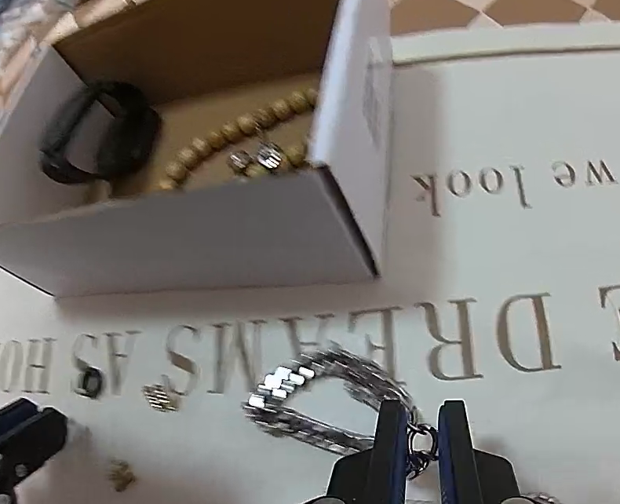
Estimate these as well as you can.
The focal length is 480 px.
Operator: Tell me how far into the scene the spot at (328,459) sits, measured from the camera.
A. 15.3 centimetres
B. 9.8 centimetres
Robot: A
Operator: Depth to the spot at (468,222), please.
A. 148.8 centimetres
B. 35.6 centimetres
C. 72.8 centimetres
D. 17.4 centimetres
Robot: D
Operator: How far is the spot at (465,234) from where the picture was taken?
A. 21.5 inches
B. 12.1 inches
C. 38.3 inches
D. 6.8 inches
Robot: D
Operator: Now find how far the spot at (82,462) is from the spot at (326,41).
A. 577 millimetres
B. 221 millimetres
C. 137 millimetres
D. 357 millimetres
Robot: B
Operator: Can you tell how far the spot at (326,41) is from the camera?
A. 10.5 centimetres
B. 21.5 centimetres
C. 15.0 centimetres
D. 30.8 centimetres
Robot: B
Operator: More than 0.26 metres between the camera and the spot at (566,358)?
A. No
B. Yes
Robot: A
